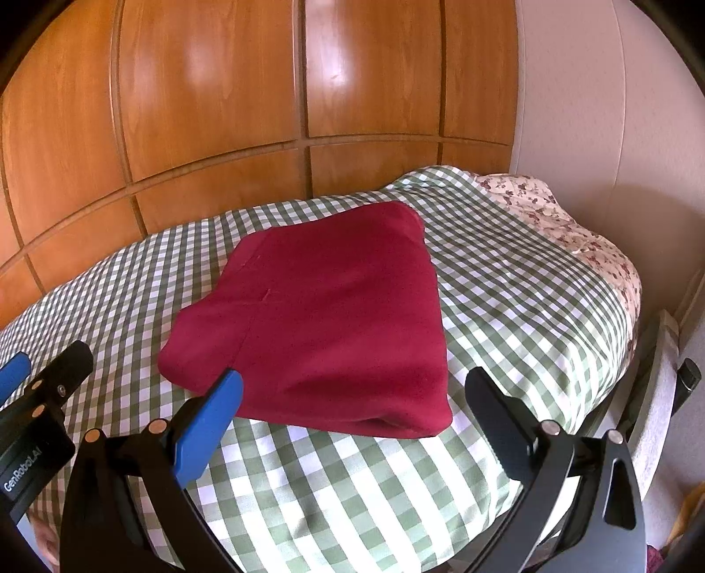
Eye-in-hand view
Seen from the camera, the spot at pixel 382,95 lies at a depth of 48.1 centimeters.
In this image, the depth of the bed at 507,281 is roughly 33.3 centimeters.
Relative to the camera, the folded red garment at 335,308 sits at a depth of 21.9 centimeters.
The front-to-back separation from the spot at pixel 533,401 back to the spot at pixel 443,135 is 38.8 centimeters.
